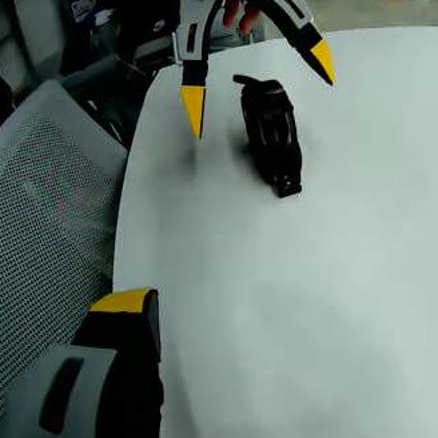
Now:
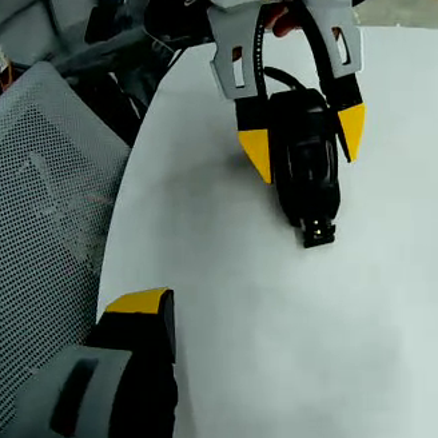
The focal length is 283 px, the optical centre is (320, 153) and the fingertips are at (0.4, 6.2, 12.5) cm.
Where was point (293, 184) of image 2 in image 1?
[265, 148]
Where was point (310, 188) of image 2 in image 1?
[277, 148]
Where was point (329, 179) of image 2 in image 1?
[290, 141]
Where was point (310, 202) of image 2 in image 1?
[279, 159]
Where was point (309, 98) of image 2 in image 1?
[269, 85]
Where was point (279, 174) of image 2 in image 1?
[254, 141]
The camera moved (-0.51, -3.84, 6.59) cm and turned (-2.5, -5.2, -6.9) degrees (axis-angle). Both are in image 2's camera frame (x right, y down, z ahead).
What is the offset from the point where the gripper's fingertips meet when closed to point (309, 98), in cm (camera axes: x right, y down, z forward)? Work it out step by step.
Match in image 1: (269, 85)
Lens distortion: small
With the camera's turn undone = (269, 85) rotated by (2.5, 5.2, 6.9) degrees = (304, 69)
Shift in y = 69 - 98 = -29 px
Pixels from centre = 69 - 153 = -84 px
Depth = (focal length × move down - pixels from centre × move ahead) / shift = (283 × (-3.84) - (-84) × 6.59) / (-29) = (-1086.72 - (-553.56)) / (-29) = -533.16 / (-29) = 18.4 cm
Right of the camera = (x - centre x) × depth / focal length = (309 - 320) × 18.4 / 283 = -0.7 cm
Down from the camera = (y - centre y) × depth / focal length = (98 - 153) × 18.4 / 283 = -3.6 cm
From the fingertips = (right, down, depth) - fingertips = (-0.7, -3.6, 18.4) - (0.4, 6.2, 12.5) = (-1.1, -9.8, 5.9) cm
Would the fingertips close on that exact spot? no
